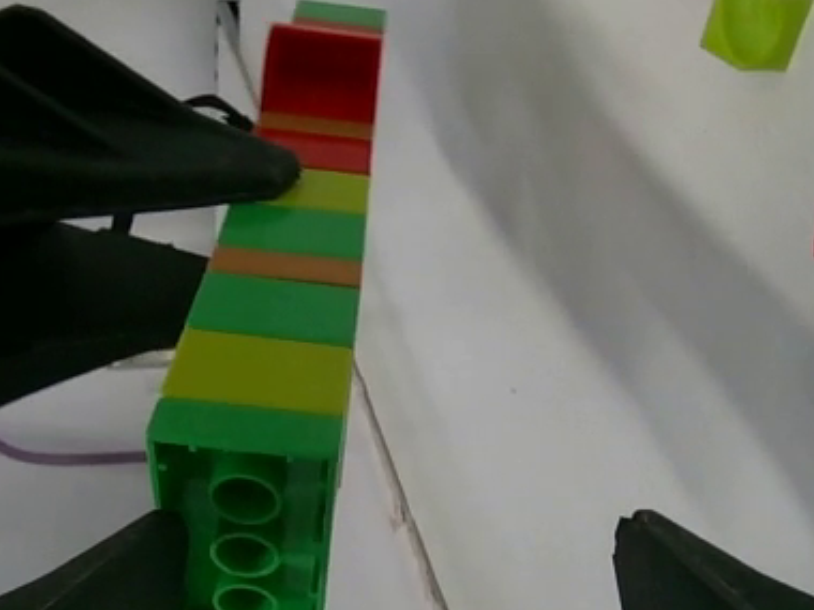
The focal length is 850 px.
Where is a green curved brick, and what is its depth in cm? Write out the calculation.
Location: (757, 18)
Edges: (714, 6), (798, 39)
Size in pixels = sqrt((798 - 714)^2 + (39 - 6)^2) = 90 px
Physical size: about 1.9 cm
Distance = focal length * physical size / size in pixels = 850 * 1.9 / 90 = 17.9 cm
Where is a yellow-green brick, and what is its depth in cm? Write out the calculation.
Location: (219, 367)
Edges: (173, 362), (349, 383)
Size in pixels = sqrt((349 - 173)^2 + (383 - 362)^2) = 177 px
Physical size: about 3.1 cm
Distance = focal length * physical size / size in pixels = 850 * 3.1 / 177 = 14.9 cm
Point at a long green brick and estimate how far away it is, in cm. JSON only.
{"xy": [363, 18], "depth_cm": 24.8}
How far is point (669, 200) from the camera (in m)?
0.228
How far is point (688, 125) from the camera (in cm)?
21.7
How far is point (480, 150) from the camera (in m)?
0.328
